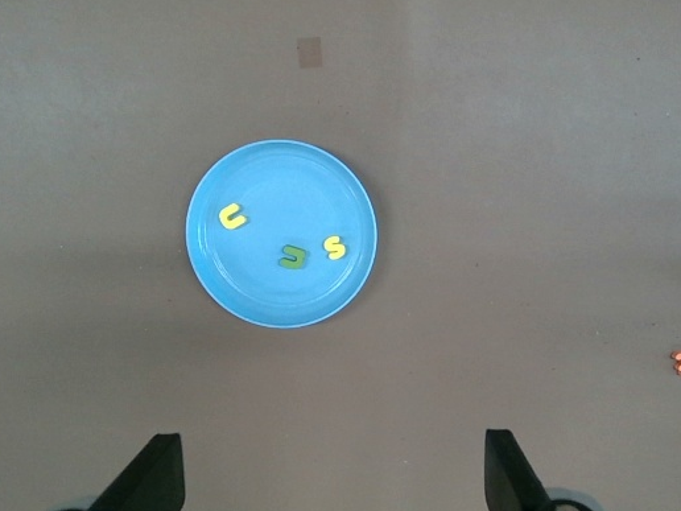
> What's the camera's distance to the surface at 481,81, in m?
Approximately 0.525 metres.
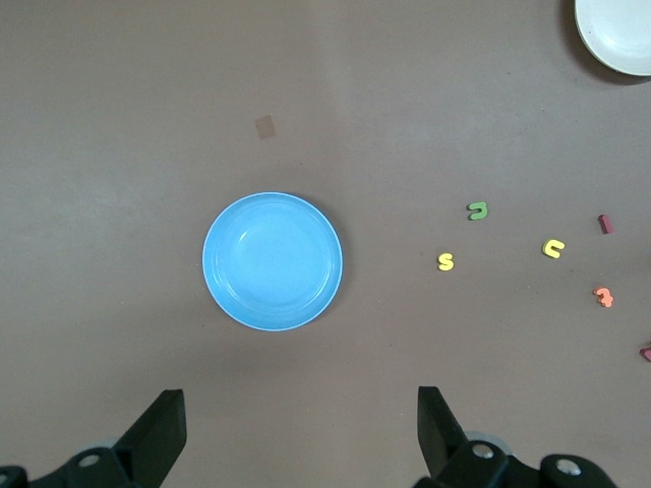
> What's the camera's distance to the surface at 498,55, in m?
Approximately 0.536 metres.
